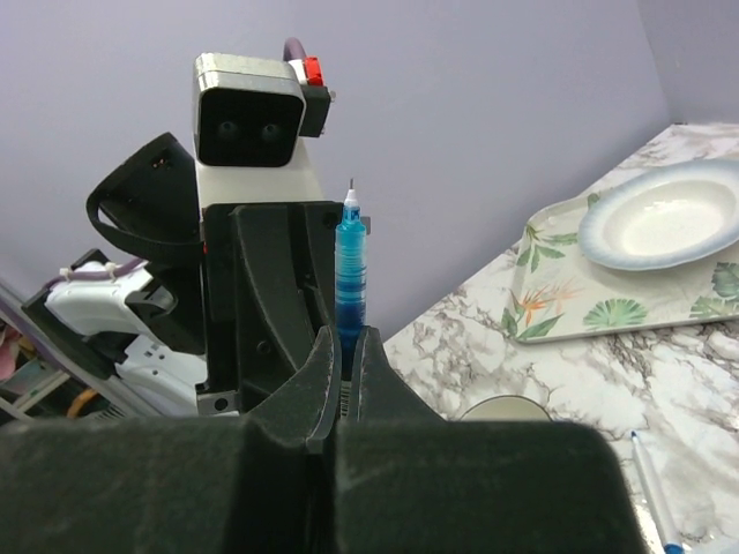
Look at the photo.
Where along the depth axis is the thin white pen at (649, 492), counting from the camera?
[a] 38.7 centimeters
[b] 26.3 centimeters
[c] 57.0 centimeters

[a] 38.7 centimeters

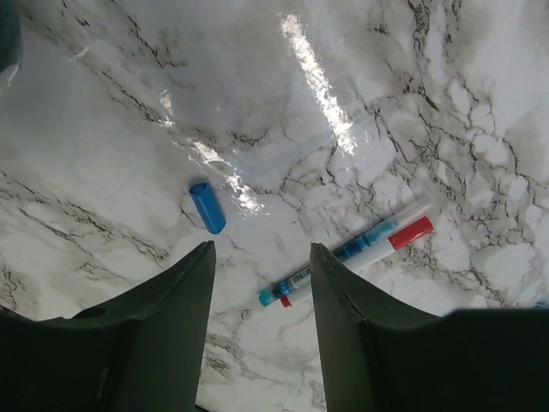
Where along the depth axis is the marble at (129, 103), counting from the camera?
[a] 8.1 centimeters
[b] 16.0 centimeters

[b] 16.0 centimeters

